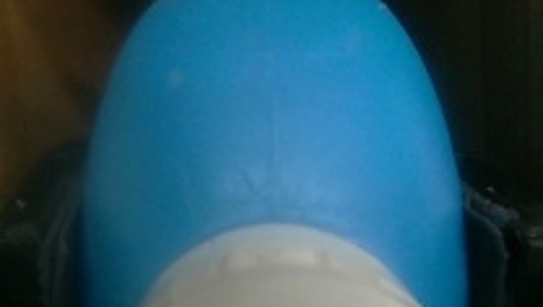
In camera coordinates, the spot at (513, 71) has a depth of 9.8 centimetres.
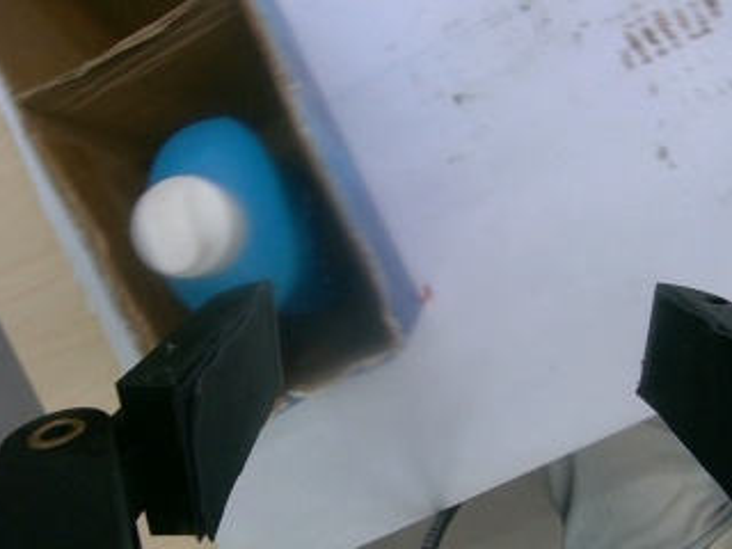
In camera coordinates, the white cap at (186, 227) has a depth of 15.7 centimetres.
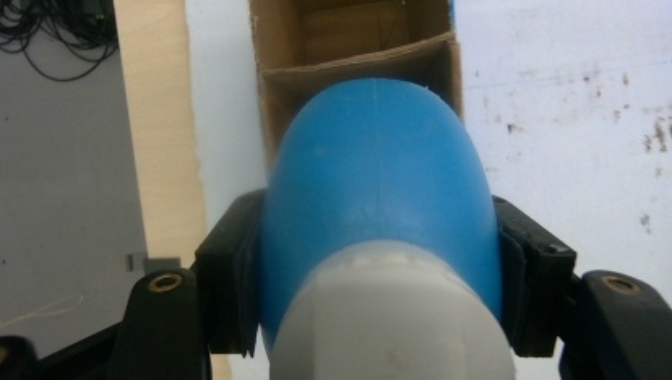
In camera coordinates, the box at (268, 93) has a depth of 18.0 centimetres.
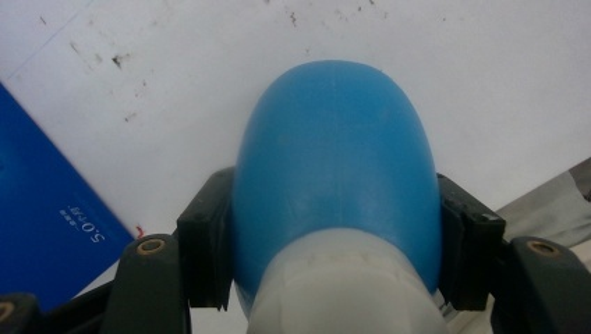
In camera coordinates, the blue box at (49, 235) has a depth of 19.8 centimetres.
